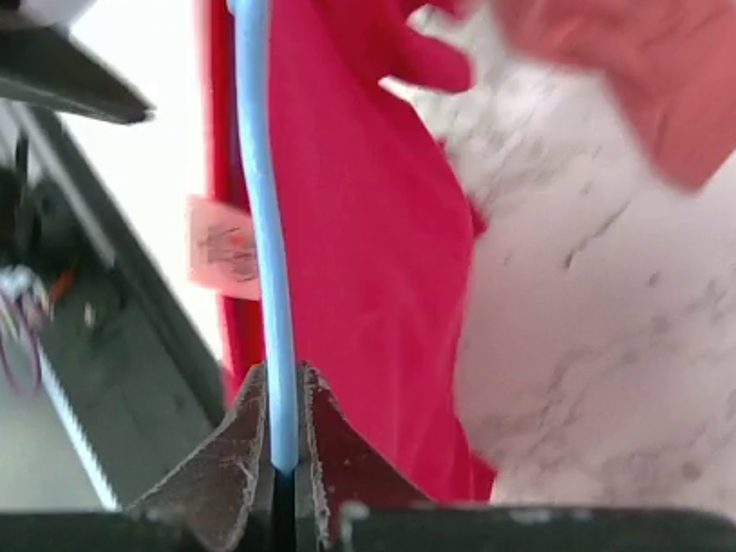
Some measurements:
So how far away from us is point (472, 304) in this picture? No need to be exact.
22 inches
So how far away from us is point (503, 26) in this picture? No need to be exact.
23 inches
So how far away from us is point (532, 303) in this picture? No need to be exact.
21 inches
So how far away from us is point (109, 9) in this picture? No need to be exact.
31 inches
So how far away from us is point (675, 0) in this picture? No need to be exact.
22 inches
